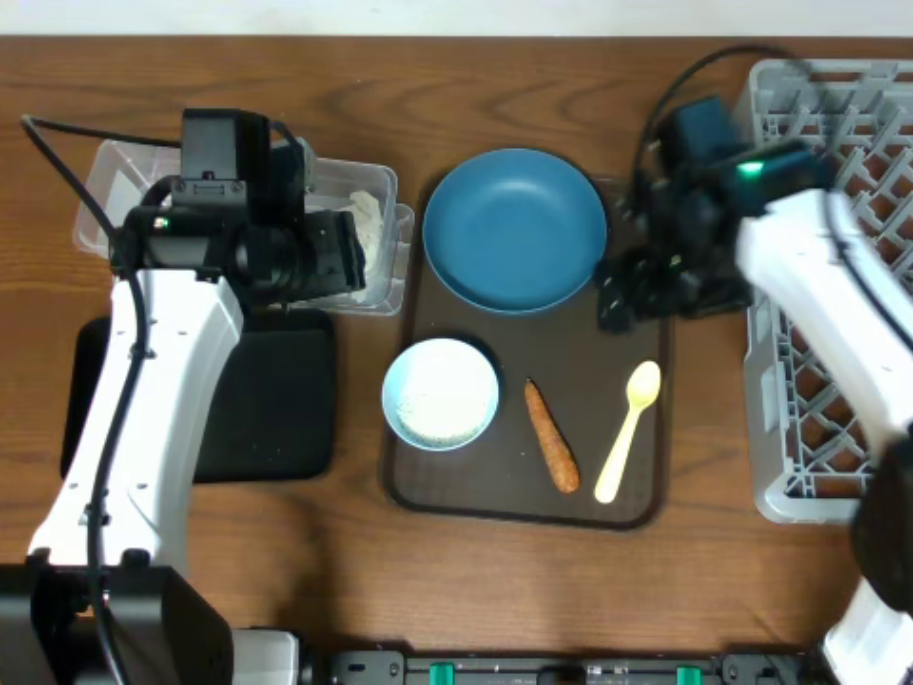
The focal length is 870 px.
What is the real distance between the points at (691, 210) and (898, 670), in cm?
35.2
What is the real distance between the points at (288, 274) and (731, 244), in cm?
32.6
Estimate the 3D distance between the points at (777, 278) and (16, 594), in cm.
45.6
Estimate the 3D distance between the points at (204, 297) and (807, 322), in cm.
36.4
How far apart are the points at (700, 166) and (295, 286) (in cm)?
32.5
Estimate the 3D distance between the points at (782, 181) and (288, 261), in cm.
35.8
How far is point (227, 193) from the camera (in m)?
0.581
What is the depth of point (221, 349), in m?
0.522
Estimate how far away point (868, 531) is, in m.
0.502
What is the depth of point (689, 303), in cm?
73.2
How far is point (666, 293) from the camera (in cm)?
73.5
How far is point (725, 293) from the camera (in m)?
0.749
